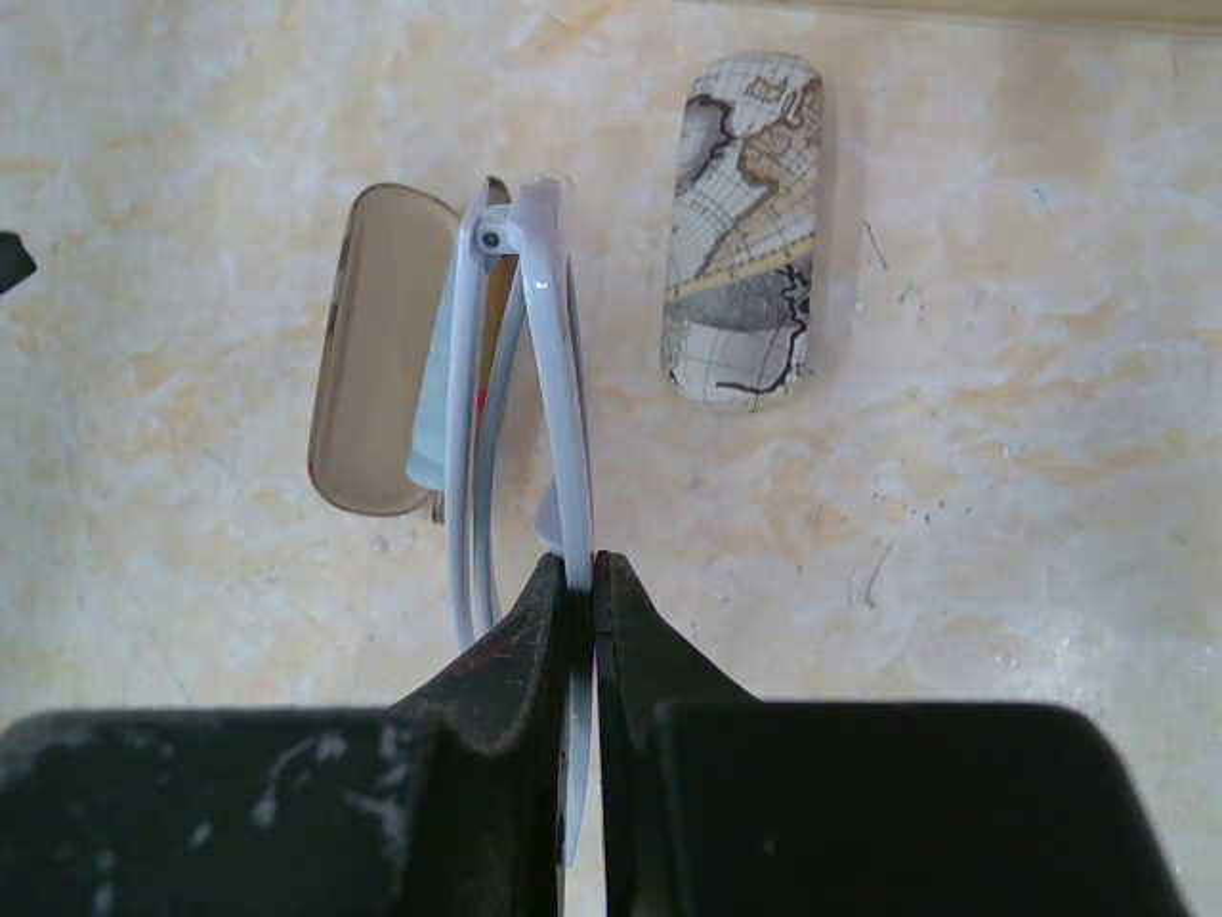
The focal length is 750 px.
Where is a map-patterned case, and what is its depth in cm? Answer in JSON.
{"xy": [736, 314], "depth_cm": 29.8}
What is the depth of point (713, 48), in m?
0.362
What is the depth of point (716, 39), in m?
0.362
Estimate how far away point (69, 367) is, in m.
0.469
